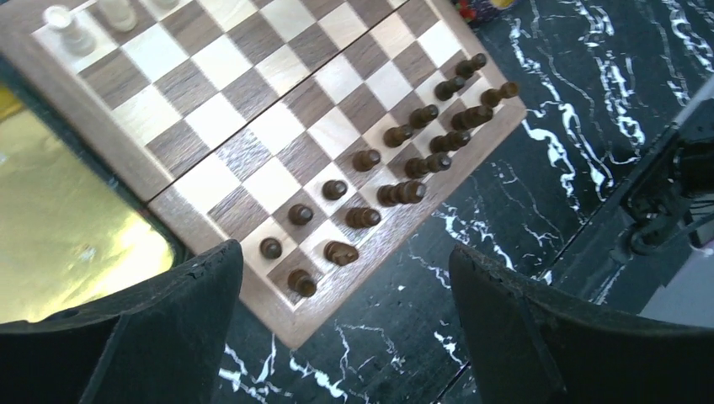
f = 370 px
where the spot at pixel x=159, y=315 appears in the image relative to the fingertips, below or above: Below.
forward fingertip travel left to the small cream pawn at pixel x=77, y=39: 13.6 centimeters.
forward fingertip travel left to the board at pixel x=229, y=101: 13.5 centimeters.
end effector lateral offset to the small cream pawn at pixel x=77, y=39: 16.4 centimeters left.
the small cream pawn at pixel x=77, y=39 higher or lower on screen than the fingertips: Higher.
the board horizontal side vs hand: Left.
